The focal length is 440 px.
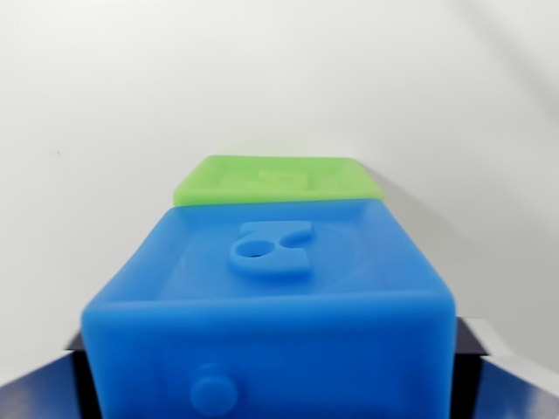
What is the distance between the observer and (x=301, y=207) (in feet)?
0.357

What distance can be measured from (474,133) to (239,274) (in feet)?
0.363

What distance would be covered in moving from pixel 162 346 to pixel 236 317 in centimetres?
1.2

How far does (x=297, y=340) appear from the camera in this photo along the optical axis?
0.226ft

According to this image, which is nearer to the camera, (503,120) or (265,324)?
(265,324)

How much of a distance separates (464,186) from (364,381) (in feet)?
0.351

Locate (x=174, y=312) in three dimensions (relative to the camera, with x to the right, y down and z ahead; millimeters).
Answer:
(-17, 16, 67)

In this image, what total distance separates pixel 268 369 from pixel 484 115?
0.401 feet

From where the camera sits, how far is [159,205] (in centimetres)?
16.1

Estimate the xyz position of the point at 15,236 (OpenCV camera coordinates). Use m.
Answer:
(-0.100, 0.010, 0.164)

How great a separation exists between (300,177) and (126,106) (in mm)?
68

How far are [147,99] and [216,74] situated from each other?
25mm

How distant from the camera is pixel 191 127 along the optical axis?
153 mm

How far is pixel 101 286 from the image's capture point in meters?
0.170

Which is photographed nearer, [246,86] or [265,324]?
[265,324]

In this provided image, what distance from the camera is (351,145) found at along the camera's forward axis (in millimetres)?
155

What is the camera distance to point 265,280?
0.260 ft

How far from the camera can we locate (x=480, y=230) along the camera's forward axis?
0.163m

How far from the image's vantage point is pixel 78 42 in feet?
0.478

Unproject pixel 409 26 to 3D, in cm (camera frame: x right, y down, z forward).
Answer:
(4.0, -6.0, 14.4)

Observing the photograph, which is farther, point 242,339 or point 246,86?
point 246,86
